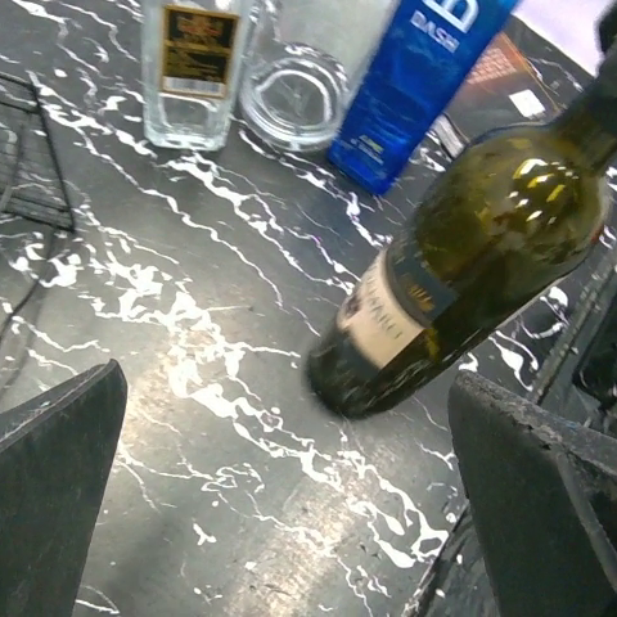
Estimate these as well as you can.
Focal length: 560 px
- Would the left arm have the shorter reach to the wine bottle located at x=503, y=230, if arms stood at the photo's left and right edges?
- No
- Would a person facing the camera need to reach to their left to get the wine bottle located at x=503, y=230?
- Yes
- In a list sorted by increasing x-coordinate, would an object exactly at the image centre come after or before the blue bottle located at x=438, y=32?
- Before
